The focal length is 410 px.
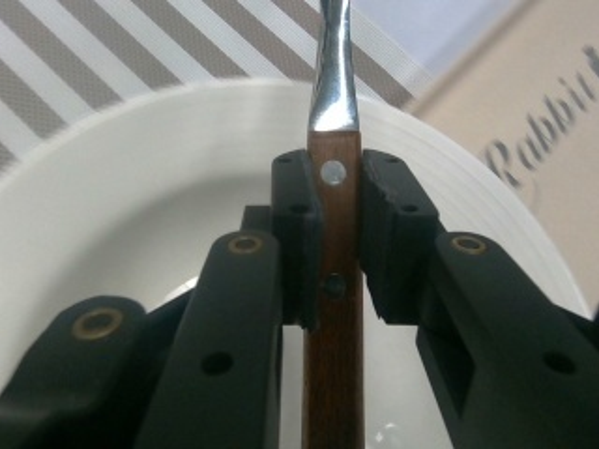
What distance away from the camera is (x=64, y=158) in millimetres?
123

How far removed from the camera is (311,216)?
82 millimetres

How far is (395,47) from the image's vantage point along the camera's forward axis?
18.4 centimetres

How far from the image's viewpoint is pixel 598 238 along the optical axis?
6.68 inches

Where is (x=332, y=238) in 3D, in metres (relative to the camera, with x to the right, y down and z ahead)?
(0.008, 0.003, 0.100)

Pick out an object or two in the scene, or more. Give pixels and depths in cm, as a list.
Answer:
- brown wooden handle (341, 289): 9.9 cm
- white plate (79, 244): 12.8 cm

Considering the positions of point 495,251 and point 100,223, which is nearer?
point 495,251

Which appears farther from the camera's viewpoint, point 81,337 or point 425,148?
point 425,148

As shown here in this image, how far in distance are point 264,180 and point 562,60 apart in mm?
156

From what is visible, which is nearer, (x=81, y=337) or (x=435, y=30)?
(x=81, y=337)

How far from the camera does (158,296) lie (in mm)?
146

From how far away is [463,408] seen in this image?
67 mm

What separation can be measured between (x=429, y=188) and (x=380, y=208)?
0.056 metres

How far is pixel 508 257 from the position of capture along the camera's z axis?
75mm

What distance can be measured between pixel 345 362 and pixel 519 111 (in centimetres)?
14.7

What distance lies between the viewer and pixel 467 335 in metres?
0.065

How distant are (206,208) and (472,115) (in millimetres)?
122

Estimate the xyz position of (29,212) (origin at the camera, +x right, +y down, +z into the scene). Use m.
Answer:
(-0.080, -0.004, 0.121)
